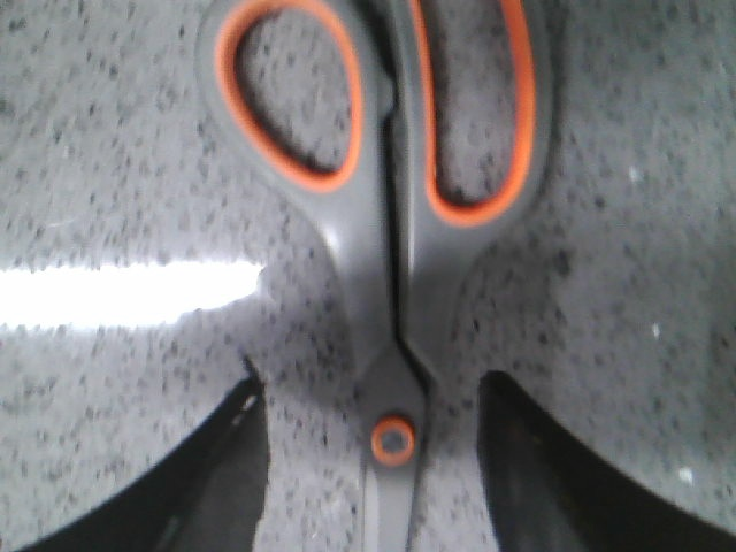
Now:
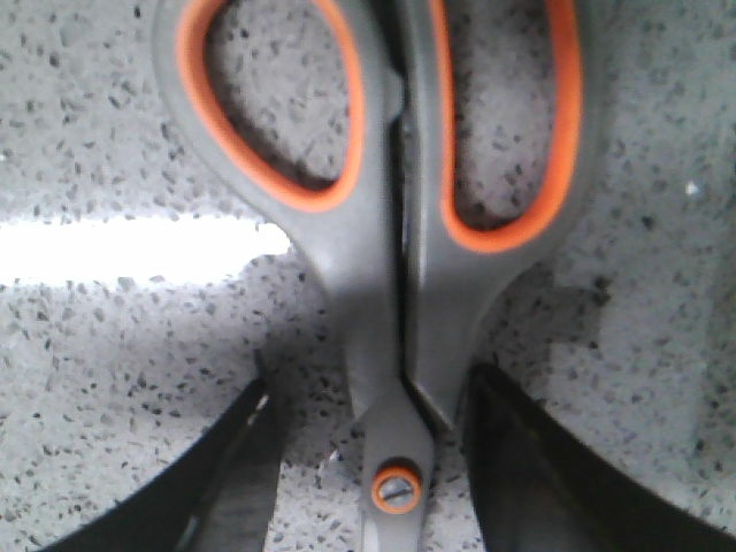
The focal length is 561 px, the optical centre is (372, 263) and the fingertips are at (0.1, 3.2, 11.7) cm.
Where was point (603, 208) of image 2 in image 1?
[560, 192]
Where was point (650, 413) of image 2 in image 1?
[612, 374]
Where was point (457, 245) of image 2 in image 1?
[439, 220]
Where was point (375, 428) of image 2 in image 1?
[373, 384]
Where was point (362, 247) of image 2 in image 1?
[361, 223]
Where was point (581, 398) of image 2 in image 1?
[551, 361]
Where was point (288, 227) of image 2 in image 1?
[300, 205]
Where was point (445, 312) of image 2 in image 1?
[431, 279]
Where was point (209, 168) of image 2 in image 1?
[236, 157]
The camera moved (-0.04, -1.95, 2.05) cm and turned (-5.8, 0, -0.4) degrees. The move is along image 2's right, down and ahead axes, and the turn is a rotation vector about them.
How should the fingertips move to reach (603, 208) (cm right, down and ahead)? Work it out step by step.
In image 1: (560, 192)
Lens distortion: small
Without the rotation = (560, 192) rotated by (5.8, 0, 0.4) degrees = (564, 135)
Parallax in y = 135 - 208 = -73 px
Pixels from centre = 135 - 263 = -128 px
Depth = (focal length · move down - pixels from centre · move ahead) / parallax = (561 · (-1.95) - (-128) · 2.05) / (-73) = (-1093.95 - (-262.4)) / (-73) = -831.55 / (-73) = 11.4 cm
Right of the camera = (x - centre x) · depth / focal length = (603 - 372) · 11.4 / 561 = 4.7 cm
Down from the camera = (y - centre y) · depth / focal length = (208 - 263) · 11.4 / 561 = -1.1 cm
From the fingertips = (right, down, depth) - fingertips = (4.7, -1.1, 11.4) - (0.1, 3.2, 11.7) = (4.6, -4.3, -0.3) cm
Would closing now pinch that exact spot? no
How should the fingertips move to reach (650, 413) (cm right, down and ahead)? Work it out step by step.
In image 1: (612, 374)
Lens distortion: small
Without the rotation = (612, 374) rotated by (5.8, 0, 0.4) degrees = (608, 318)
Parallax in y = 318 - 413 = -95 px
Pixels from centre = 318 - 263 = 55 px
Depth = (focal length · move down - pixels from centre · move ahead) / parallax = (561 · (-1.95) - 55 · 2.05) / (-95) = (-1093.95 - 112.75) / (-95) = -1206.7 / (-95) = 12.7 cm
Right of the camera = (x - centre x) · depth / focal length = (650 - 372) · 12.7 / 561 = 6.3 cm
Down from the camera = (y - centre y) · depth / focal length = (413 - 263) · 12.7 / 561 = 3.4 cm
From the fingertips = (right, down, depth) - fingertips = (6.3, 3.4, 12.7) - (0.1, 3.2, 11.7) = (6.2, 0.2, 1.0) cm
Would closing now pinch that exact spot? no
